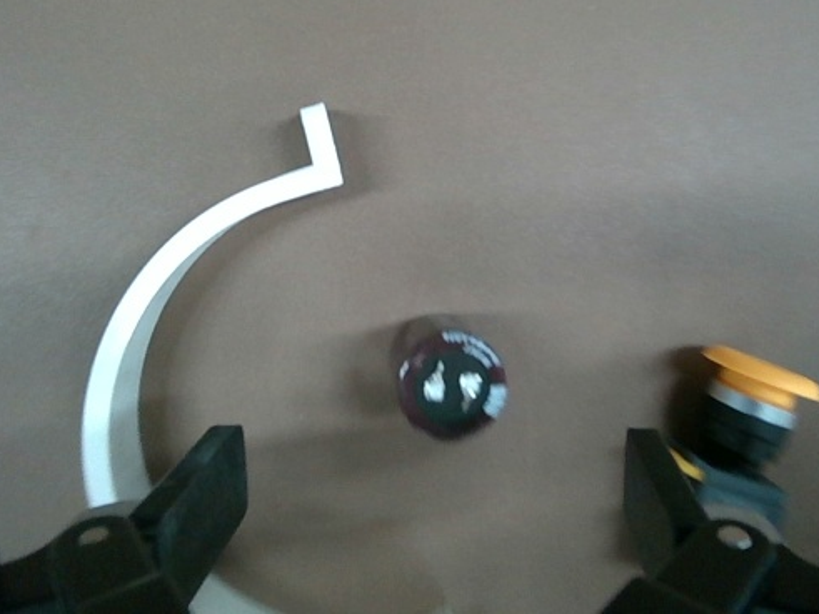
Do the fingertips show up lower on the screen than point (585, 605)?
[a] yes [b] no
[b] no

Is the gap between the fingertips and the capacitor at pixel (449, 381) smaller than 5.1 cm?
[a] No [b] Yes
[b] Yes

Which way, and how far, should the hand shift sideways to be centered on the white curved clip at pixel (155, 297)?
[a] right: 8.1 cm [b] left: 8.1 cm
[b] left: 8.1 cm

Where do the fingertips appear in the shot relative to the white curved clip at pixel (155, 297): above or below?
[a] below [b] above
[a] below

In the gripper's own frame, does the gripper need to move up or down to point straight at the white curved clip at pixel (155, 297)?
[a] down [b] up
[b] up

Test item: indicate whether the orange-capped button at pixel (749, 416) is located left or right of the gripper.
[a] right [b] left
[a] right

